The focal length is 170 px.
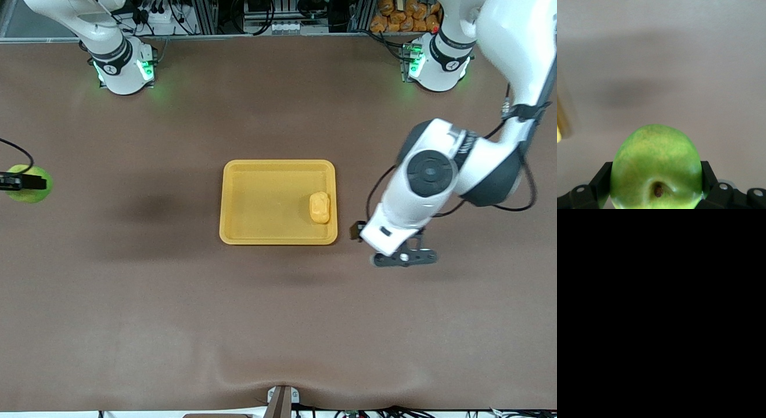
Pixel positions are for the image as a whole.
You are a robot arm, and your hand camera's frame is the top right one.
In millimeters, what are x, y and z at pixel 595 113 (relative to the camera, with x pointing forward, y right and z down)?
(521, -200, 26)

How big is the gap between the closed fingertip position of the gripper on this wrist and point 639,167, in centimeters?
4.5

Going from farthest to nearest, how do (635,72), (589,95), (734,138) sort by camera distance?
(734,138) > (589,95) > (635,72)

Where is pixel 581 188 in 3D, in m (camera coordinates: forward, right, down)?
(0.111, -0.052, 0.055)

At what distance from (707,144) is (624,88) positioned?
0.32 metres

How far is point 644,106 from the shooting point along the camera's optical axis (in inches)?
19.57

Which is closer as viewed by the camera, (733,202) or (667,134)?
(733,202)

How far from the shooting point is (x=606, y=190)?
0.13m

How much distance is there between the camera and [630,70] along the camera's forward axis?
0.45 metres

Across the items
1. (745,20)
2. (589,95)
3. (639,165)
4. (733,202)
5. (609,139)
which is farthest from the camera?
(609,139)

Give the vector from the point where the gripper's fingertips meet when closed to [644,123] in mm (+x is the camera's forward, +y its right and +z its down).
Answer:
(362, -49, -2)

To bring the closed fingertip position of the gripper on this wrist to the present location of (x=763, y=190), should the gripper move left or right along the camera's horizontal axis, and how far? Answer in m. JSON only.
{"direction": "right", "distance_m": 0.065}

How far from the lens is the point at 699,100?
1.559 ft

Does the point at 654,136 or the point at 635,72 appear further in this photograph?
the point at 635,72

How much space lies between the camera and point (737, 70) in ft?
1.40

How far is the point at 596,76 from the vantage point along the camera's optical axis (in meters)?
0.47

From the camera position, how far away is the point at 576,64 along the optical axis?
455 millimetres

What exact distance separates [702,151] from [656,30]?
402mm

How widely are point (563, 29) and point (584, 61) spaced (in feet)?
0.27

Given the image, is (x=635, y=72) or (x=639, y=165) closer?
(x=639, y=165)

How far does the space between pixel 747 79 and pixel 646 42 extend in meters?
0.28

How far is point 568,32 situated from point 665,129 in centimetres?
40.7

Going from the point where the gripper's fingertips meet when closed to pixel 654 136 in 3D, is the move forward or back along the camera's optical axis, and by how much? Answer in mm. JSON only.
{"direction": "back", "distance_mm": 28}

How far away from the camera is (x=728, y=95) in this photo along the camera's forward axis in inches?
18.19

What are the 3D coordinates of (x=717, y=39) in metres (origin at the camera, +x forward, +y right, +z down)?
(0.398, 0.134, -0.156)

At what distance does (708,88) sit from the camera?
457 millimetres

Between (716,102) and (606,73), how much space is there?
1.034 ft
